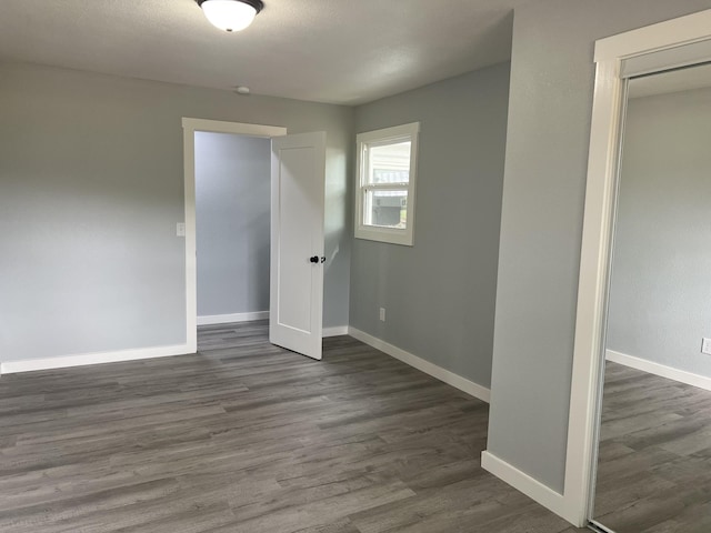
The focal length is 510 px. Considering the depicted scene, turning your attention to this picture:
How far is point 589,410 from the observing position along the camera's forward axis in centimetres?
221

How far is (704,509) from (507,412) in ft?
2.89

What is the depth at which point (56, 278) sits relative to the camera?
4109 millimetres

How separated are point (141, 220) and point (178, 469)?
239cm

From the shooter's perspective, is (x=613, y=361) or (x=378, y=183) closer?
(x=613, y=361)

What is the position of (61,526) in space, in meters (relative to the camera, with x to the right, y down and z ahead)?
(-1.27, 1.13, 2.20)

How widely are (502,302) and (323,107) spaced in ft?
10.7

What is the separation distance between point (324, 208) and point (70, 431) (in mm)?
2768

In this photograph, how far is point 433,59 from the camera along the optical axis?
3.42 metres

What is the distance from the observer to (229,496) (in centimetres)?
246

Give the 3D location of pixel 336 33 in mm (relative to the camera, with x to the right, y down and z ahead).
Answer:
(-113, -1349, 2939)

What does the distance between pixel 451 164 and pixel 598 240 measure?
1.98 metres

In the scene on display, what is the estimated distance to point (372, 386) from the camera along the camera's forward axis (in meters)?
3.99

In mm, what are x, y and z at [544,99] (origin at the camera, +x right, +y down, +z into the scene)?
(875, -772, 2342)

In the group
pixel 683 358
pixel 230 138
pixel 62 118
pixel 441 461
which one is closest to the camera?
pixel 683 358

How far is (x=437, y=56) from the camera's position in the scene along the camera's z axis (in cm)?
334

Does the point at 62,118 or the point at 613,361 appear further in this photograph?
the point at 62,118

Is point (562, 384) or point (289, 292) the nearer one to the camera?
point (562, 384)

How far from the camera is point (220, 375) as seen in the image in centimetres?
414

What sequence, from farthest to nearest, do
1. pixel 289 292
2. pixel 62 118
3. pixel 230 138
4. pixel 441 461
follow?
pixel 230 138 > pixel 289 292 > pixel 62 118 > pixel 441 461

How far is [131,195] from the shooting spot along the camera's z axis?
14.1 ft

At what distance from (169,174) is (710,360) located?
13.3ft

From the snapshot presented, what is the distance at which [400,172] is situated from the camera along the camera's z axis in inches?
183
